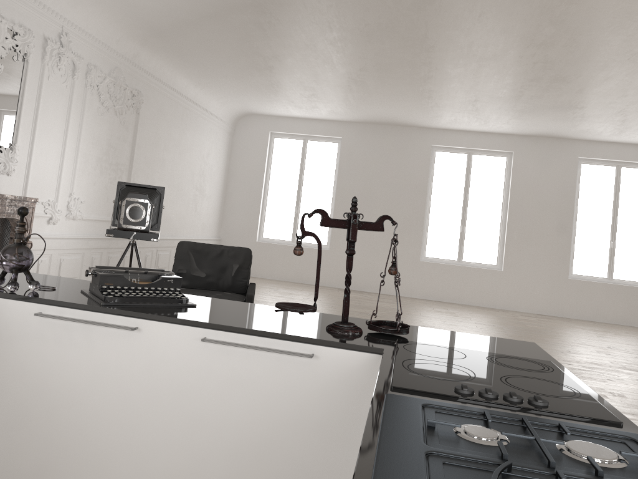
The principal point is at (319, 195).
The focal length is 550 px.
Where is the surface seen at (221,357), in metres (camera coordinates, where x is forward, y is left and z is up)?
(1.82, 0.32, -0.53)

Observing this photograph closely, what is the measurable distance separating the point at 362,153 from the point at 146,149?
5.25 meters

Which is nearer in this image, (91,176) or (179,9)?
(179,9)

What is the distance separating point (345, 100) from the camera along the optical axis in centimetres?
1078

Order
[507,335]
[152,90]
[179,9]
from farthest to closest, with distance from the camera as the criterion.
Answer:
[152,90] → [507,335] → [179,9]

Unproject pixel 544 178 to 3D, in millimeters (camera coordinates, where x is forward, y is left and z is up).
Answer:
(11985, -4901, 363)

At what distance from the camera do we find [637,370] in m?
6.64

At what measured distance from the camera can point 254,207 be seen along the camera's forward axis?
13002 mm

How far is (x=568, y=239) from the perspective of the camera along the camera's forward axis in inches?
465

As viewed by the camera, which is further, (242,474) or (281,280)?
(281,280)

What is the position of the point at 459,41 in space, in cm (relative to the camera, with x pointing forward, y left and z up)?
(700, -178, 195)

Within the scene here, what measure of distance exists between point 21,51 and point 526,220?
1000 cm

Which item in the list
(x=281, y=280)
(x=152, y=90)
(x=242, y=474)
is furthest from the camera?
(x=281, y=280)

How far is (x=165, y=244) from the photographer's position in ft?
33.2

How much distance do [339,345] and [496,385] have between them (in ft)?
1.74

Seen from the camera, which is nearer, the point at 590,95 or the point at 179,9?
the point at 179,9

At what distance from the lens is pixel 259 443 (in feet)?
5.82

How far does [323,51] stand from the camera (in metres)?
7.98

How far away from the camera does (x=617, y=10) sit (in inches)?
223

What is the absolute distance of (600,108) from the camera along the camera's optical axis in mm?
9290

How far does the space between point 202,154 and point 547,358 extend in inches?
404

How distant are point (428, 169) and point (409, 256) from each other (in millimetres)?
2008

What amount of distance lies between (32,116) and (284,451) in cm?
588
